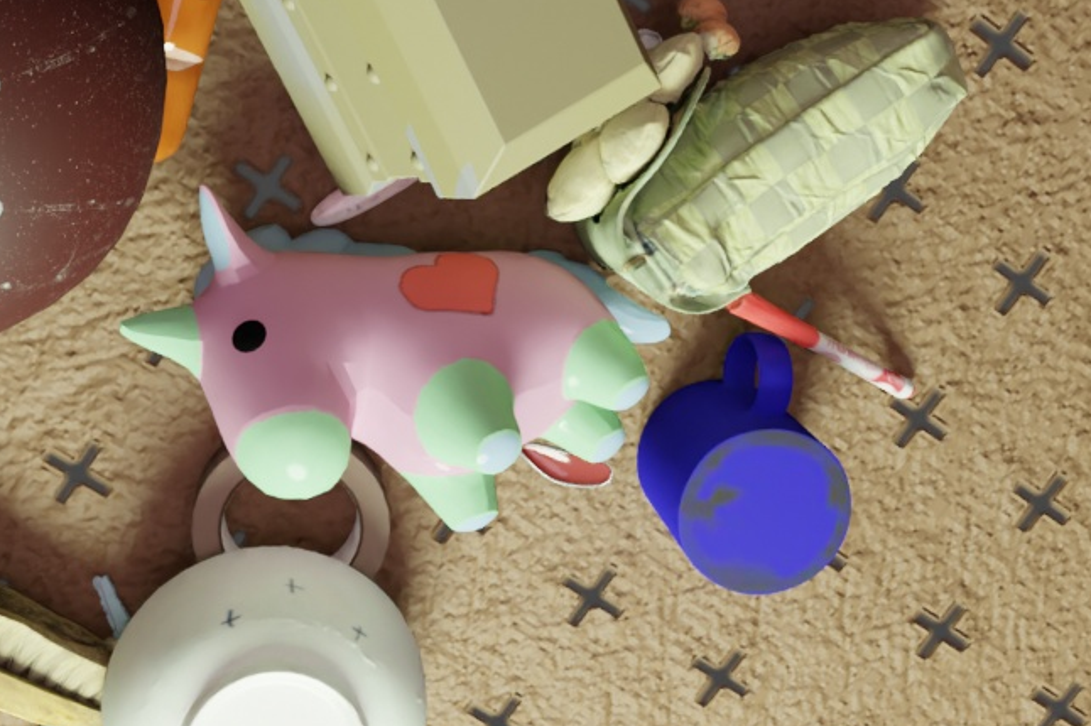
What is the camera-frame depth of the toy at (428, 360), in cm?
69.1
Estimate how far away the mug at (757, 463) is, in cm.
72.7
